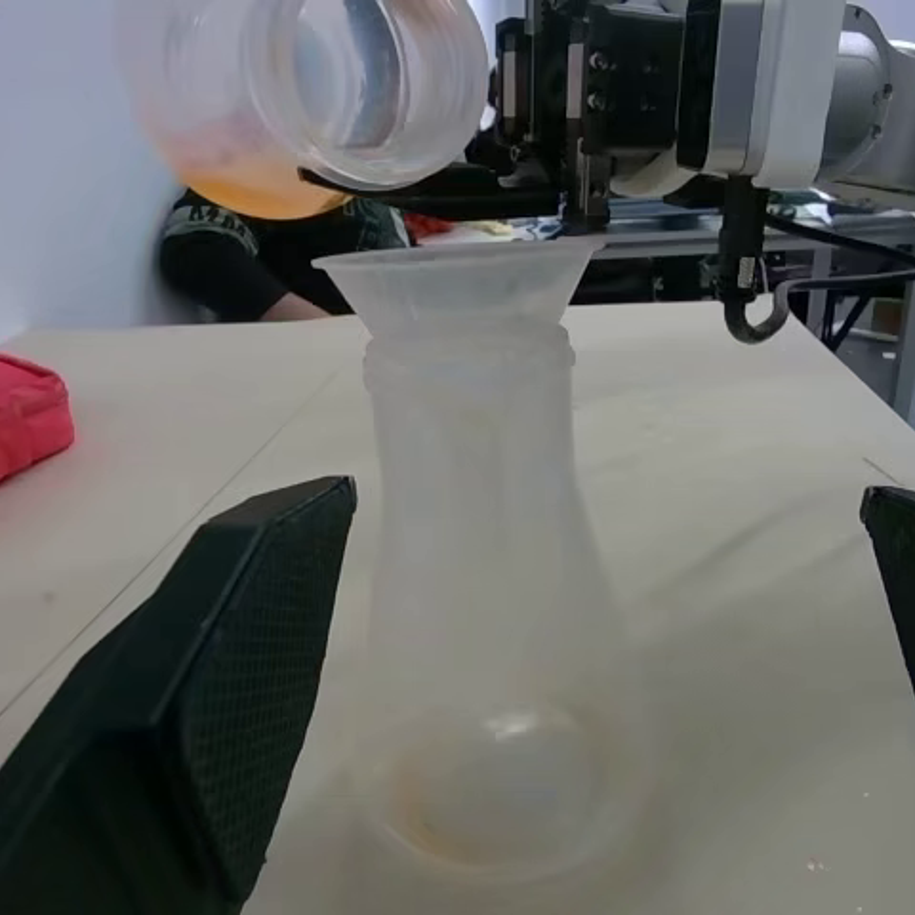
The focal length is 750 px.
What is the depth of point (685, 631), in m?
0.273
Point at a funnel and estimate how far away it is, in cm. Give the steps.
Pixel: (410, 290)
Opposite edges: (344, 295), (578, 281)
Apparent size = √((578 - 344)² + (295 - 281)²) = 234 px
True size ≈ 4.5 cm
Depth = focal length × true size / apparent size = 750 × 4.5 / 234 = 14.4 cm
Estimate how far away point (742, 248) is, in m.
0.281
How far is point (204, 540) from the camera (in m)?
0.073
